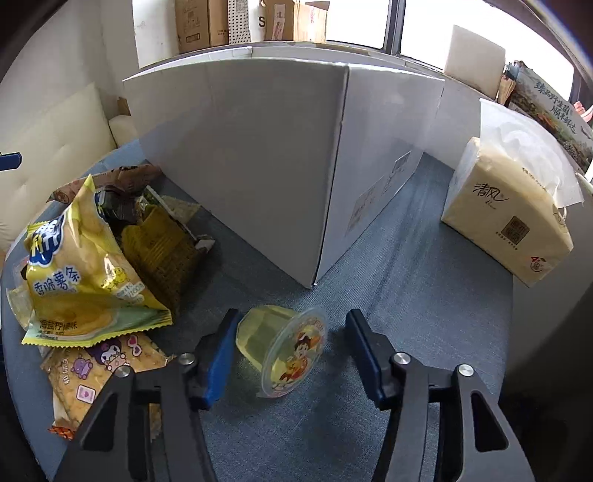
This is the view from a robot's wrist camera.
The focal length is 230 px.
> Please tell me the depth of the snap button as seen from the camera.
Not found
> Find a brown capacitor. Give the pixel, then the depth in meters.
Brown capacitor not found
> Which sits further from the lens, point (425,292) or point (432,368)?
Point (425,292)
